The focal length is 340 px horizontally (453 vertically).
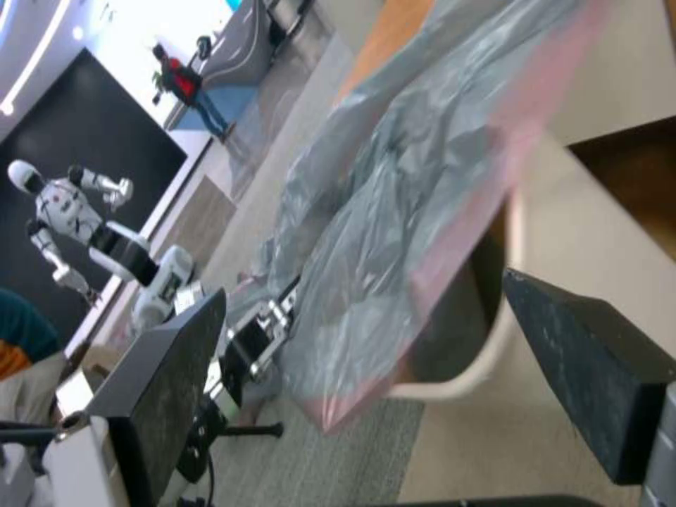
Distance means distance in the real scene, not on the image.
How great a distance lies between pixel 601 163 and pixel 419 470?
1.725 ft

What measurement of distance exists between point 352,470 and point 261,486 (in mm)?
314

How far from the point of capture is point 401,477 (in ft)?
2.15

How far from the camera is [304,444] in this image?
0.87 m

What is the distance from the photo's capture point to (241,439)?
108.8cm

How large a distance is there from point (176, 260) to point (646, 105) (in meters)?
2.31

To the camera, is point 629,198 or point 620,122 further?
point 629,198

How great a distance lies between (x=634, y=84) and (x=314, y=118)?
199.0 centimetres

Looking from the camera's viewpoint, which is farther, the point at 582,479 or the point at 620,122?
the point at 582,479

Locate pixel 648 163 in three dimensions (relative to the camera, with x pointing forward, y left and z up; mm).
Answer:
(537, -491, 110)

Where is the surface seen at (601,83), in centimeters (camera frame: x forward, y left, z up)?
(34.5, -26.7, 13.2)

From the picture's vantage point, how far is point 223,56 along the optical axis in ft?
13.66

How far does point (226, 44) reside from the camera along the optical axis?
4187 millimetres

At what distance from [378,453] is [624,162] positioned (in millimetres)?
597

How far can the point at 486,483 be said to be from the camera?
21.75 inches

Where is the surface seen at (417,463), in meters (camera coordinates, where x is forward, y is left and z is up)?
(0.648, -0.149, -0.295)

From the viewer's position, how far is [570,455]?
19.40 inches

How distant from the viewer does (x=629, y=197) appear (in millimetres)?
535

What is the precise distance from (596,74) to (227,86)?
14.589 ft

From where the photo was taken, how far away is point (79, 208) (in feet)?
6.58
